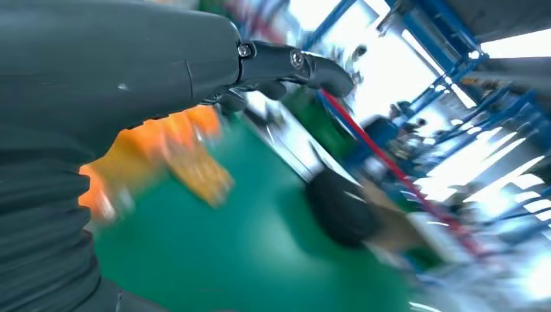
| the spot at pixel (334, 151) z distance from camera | 269.9 cm. |
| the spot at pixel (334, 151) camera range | 270.2 cm. |
